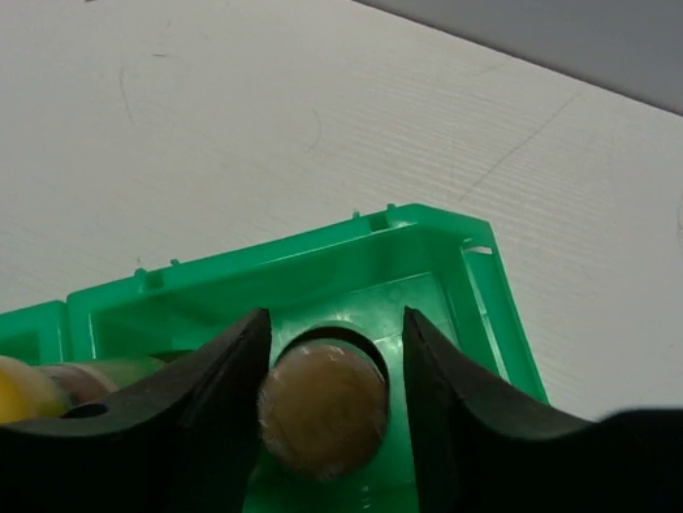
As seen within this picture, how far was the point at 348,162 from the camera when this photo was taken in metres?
0.287

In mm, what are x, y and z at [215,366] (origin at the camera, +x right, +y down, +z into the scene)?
(-24, 21, 99)

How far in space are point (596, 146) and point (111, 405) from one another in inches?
11.13

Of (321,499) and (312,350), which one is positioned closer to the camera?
(312,350)

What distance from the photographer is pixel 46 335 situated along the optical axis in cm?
19.1

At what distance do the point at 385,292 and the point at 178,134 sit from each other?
5.95 inches

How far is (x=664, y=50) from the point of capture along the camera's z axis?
0.836 feet

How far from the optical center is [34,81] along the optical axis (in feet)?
1.030

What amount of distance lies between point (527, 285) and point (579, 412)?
2.63 inches

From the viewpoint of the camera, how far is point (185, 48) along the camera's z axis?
1.029ft

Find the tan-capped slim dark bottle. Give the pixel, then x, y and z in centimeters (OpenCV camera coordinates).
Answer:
(324, 406), at (-0.3, 3.1, 10.5)

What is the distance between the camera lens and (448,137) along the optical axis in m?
0.288

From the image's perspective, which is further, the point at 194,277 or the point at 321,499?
the point at 321,499

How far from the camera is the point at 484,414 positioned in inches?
2.87

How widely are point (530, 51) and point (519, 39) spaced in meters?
0.010

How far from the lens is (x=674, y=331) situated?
25.2cm

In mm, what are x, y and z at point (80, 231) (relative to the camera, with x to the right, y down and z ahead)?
(-145, -14, 286)
